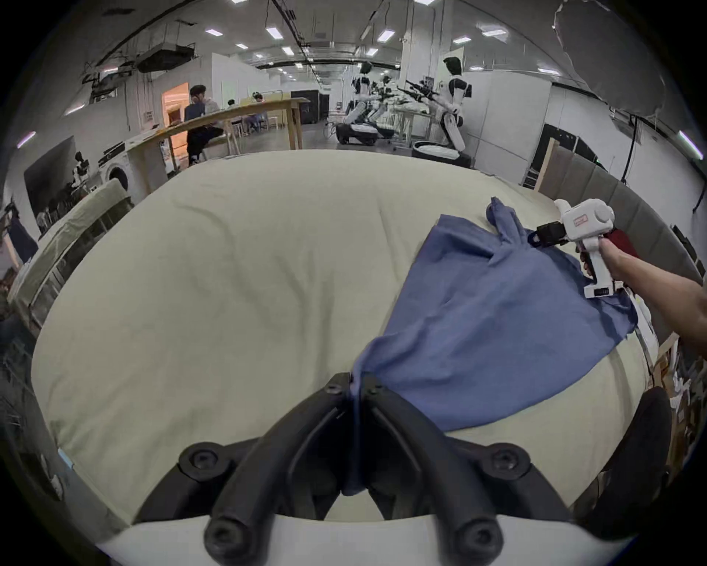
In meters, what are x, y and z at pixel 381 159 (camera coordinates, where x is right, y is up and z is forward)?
(0.109, 0.489, 0.726)

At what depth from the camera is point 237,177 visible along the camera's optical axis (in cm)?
53.4

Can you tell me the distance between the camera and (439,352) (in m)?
0.154

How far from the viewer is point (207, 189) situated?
47.4 cm

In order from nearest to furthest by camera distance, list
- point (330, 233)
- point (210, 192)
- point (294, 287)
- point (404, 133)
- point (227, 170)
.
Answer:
1. point (294, 287)
2. point (330, 233)
3. point (210, 192)
4. point (227, 170)
5. point (404, 133)

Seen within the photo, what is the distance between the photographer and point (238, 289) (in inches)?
8.93

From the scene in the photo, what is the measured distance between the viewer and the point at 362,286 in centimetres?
24.3

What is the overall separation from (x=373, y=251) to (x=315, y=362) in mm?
173

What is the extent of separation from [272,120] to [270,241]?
23.155 ft

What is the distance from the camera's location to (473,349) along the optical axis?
15.8 centimetres

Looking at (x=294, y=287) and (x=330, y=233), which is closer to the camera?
(x=294, y=287)

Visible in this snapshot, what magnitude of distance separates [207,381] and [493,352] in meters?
0.266

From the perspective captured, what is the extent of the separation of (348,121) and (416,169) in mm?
3157

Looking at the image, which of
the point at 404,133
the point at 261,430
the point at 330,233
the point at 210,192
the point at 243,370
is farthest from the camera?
the point at 404,133

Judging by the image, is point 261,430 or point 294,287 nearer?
point 261,430

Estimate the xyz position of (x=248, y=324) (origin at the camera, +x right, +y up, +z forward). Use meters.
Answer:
(-0.108, -0.042, 0.195)

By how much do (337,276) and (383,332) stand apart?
0.314ft

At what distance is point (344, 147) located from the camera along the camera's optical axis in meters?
2.977

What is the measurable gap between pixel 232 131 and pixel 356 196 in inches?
116.39

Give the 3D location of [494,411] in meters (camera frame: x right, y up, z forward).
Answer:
(0.115, -0.105, 0.125)

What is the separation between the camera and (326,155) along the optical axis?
2.362 feet

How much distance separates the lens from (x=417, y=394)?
0.135 m

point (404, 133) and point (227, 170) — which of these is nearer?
point (227, 170)
